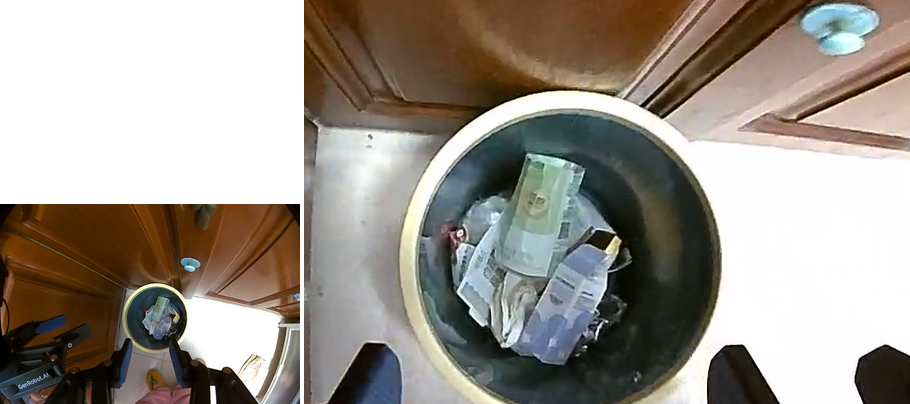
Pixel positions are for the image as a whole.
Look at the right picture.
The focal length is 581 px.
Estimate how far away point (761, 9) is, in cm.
25.7
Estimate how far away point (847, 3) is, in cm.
22.0
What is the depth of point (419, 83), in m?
0.422
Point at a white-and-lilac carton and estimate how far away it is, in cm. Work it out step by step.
Position in the image: (569, 308)
Edge pixels: (539, 359), (598, 247)
Apparent size = √((598 - 539)² + (359 - 247)²) = 127 px
True size ≈ 11.6 cm
Depth = focal length × true size / apparent size = 581 × 11.6 / 127 = 53.1 cm
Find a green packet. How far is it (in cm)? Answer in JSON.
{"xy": [541, 210], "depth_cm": 50.8}
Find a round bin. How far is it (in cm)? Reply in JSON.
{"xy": [411, 264], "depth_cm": 38.4}
